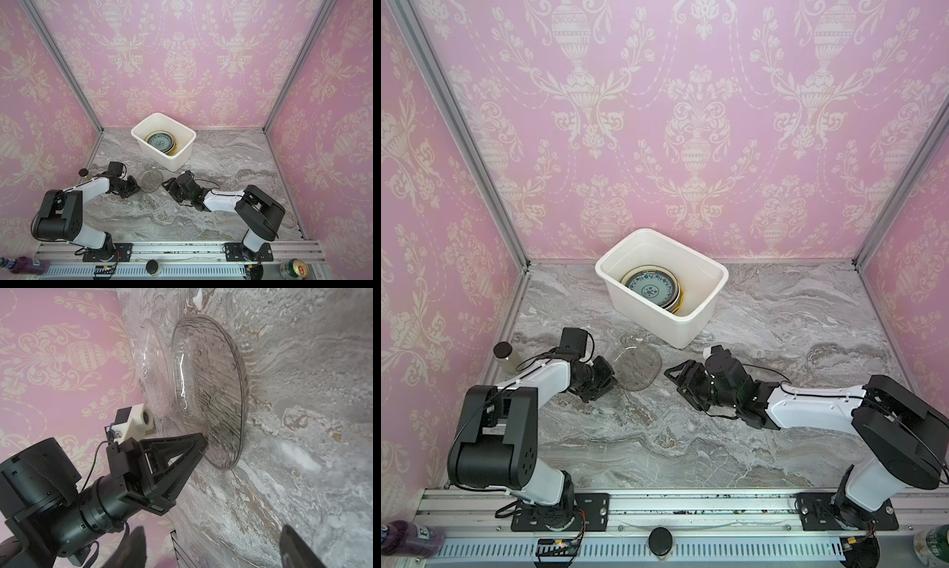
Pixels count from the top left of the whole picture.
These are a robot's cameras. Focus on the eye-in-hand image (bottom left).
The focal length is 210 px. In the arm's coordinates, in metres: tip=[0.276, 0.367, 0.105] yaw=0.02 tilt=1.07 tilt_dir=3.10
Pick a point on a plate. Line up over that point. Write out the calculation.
Plate: at (211, 383)
Spot straight below the gripper: (329, 474)
Offset right in the picture ≈ -0.143 m
Offset up in the picture ≈ 0.025 m
Picture right, in the arm's axes = (cos(yaw), sin(yaw)) = (cos(0.02), sin(0.02)) = (1.000, 0.020)
Picture up, in the arm's axes = (-sin(yaw), cos(yaw)) = (-0.020, 1.000)
Move = offset right · picture right + offset up · picture up = -0.143 · (1.000, 0.020) + 0.025 · (-0.020, 1.000) = (-0.143, 0.022) m
Target = tip + move = (0.276, 0.367) + (-0.143, 0.022) = (0.133, 0.389) m
Distance to move = √((-0.143)² + 0.022²) = 0.145 m
Lined up before the move (within 0.02 m)? 0.145 ≥ 0.02, so no
